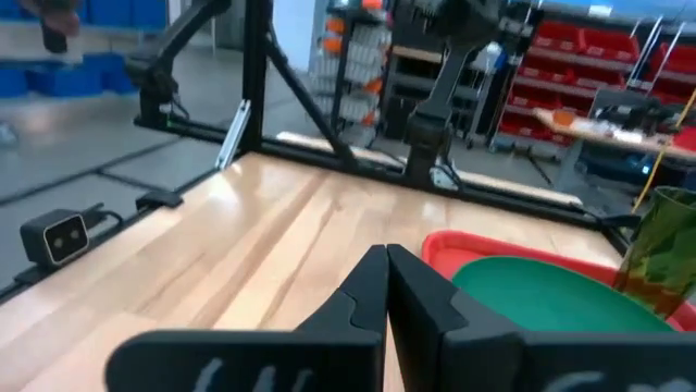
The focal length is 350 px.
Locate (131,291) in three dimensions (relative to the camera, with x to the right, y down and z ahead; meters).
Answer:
(-0.219, 0.094, 0.352)

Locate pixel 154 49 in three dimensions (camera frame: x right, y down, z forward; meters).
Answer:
(-0.398, -0.302, 0.719)

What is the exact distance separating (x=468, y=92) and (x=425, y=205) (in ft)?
10.94

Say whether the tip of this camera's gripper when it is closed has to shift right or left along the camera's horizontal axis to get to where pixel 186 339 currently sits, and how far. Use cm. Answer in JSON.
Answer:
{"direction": "left", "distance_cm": 2.7}

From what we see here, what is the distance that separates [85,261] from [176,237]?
96 millimetres

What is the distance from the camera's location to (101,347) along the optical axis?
0.29m

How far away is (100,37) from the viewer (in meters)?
3.45

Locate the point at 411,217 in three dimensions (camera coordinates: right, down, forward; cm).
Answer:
(10.5, 3.4, 59.8)

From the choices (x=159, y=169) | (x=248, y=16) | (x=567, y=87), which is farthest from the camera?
(x=567, y=87)

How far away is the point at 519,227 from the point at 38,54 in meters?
3.95

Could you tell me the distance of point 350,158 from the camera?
0.71 metres

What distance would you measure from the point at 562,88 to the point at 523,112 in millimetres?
406

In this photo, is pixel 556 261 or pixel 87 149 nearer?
pixel 556 261

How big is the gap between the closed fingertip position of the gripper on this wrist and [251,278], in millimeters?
321

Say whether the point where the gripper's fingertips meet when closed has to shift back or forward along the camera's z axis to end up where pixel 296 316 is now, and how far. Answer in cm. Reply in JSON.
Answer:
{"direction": "forward", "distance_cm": 24.9}

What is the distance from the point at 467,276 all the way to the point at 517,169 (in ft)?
11.24

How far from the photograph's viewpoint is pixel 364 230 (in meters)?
0.53

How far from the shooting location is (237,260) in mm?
422

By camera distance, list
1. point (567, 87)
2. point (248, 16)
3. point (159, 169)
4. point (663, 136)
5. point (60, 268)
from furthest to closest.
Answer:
point (567, 87)
point (159, 169)
point (663, 136)
point (248, 16)
point (60, 268)

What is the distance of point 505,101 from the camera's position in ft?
11.87

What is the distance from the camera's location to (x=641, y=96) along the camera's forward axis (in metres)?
2.23

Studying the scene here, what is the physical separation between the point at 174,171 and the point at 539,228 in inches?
99.92

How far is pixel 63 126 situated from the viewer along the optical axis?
3.02 m

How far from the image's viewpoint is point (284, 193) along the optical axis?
60.4 centimetres

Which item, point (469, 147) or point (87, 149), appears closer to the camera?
point (87, 149)

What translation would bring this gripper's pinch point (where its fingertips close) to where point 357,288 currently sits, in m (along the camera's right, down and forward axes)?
(-0.009, 0.001, -0.034)
